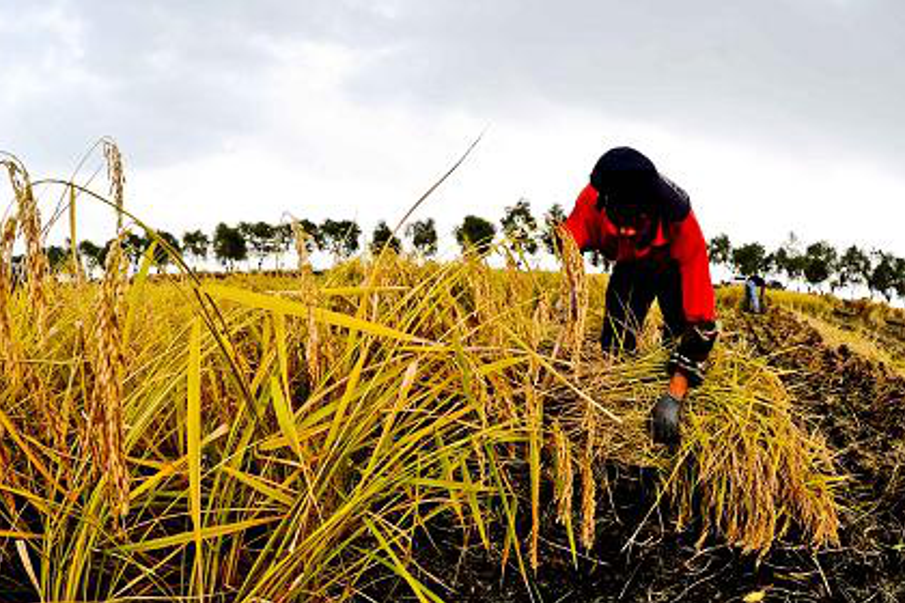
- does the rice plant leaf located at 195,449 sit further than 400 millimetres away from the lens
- Yep.
